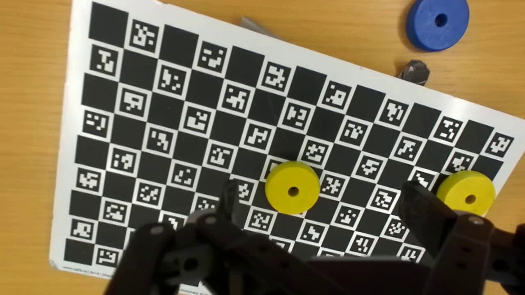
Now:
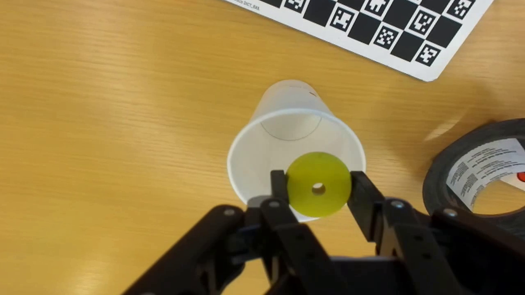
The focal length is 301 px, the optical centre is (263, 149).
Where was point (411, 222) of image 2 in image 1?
on the gripper
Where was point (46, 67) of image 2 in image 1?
out of view
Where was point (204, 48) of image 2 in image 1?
out of view
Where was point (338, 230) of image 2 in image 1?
out of view
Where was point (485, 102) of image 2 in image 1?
out of view
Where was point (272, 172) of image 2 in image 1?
moved
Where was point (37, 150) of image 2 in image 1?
out of view
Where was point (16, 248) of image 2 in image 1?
out of view
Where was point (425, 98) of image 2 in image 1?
out of view
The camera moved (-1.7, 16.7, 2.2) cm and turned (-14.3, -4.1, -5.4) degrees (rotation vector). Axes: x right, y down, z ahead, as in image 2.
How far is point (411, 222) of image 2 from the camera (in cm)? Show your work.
In image 1: it moves with the camera, so can't triangulate
Estimated depth ≈ 11.0 cm
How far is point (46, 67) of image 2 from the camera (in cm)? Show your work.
In image 1: out of view, so can't triangulate
Estimated depth ≈ 27.8 cm
